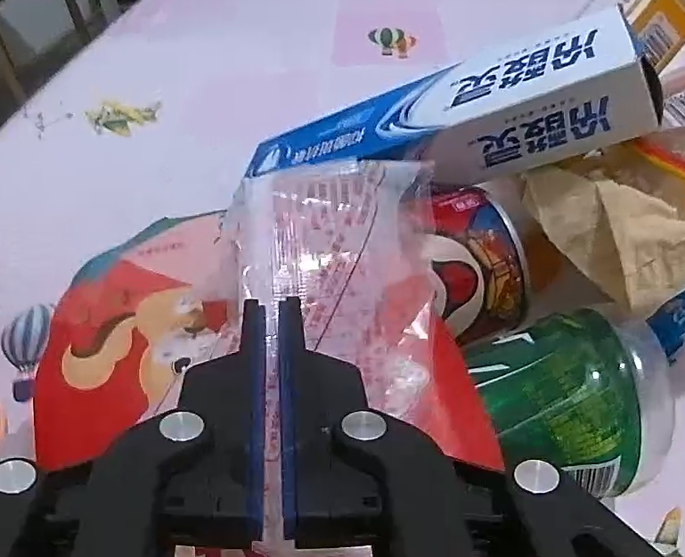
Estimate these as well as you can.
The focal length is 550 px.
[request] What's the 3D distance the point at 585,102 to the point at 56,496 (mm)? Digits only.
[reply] 191
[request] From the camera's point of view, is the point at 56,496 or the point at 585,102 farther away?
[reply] point at 585,102
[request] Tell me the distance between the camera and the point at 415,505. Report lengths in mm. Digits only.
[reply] 69
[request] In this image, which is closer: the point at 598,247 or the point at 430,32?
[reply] point at 598,247
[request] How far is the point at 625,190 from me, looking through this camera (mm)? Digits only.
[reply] 175
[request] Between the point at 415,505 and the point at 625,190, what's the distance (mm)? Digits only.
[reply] 151
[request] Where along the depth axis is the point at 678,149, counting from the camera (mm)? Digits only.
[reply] 165
